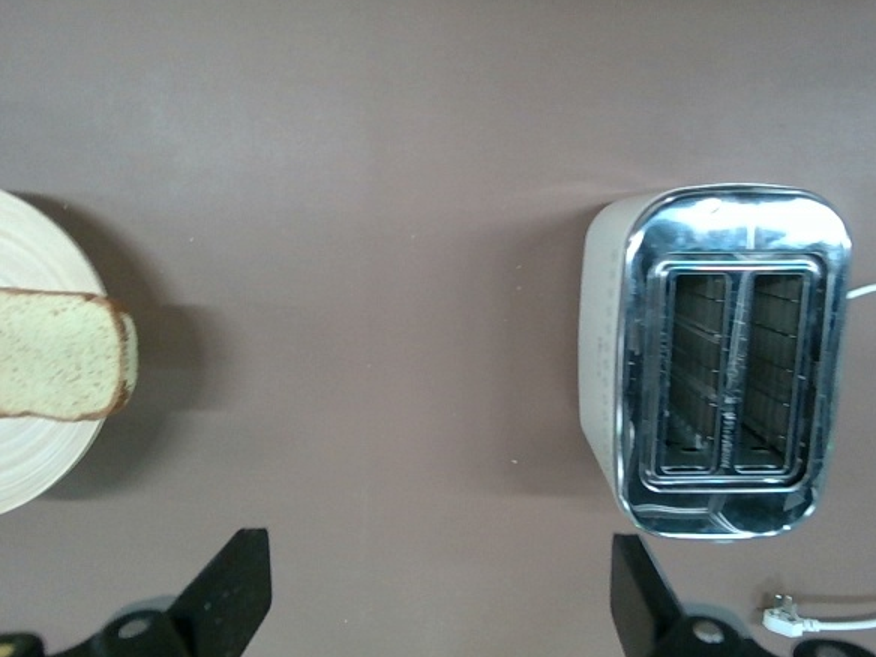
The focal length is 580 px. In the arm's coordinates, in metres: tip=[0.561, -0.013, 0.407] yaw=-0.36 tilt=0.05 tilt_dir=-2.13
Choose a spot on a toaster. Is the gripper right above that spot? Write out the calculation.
Toaster: at (735, 363)
Spot straight below the gripper: (472, 327)
Gap right in the picture ≈ 0.184 m
Gap up in the picture ≈ -0.001 m
Picture right, in the arm's axes = (cos(yaw), sin(yaw)) = (cos(-0.36), sin(-0.36)) = (0.936, -0.352)
Picture up, in the arm's axes = (-sin(yaw), cos(yaw)) = (0.352, 0.936)
Move = gap right * picture right + gap up * picture up = 0.184 * (0.936, -0.352) + (-0.001) * (0.352, 0.936) = (0.172, -0.066) m
Target = tip + move = (0.561, -0.013) + (0.172, -0.066) = (0.733, -0.079) m
Length of the move = sqrt(0.172^2 + (-0.066)^2) = 0.184 m
Lined up (within 0.02 m)? 0.184 >= 0.02, so no
